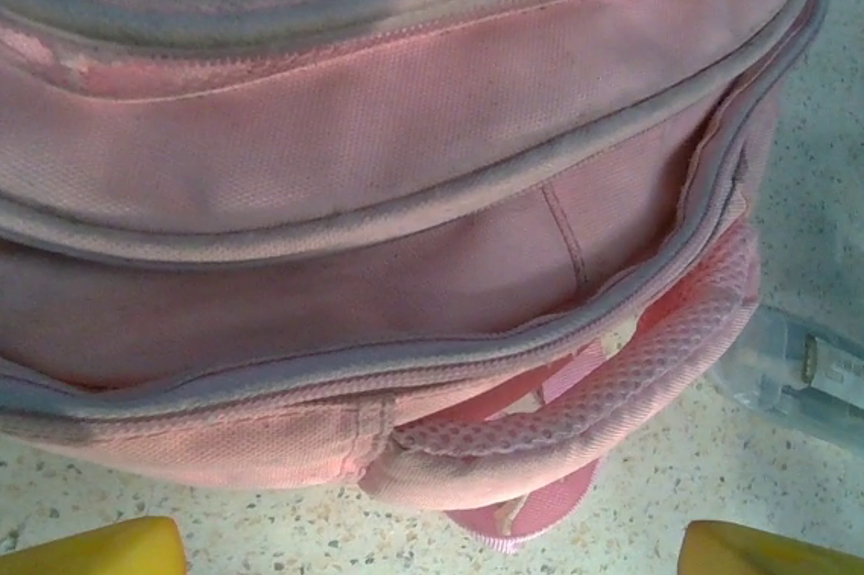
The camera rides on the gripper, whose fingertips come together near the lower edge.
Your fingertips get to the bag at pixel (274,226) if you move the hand 28mm left, 43mm up and 33mm forward.
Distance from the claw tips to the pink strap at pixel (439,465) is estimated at 30mm.
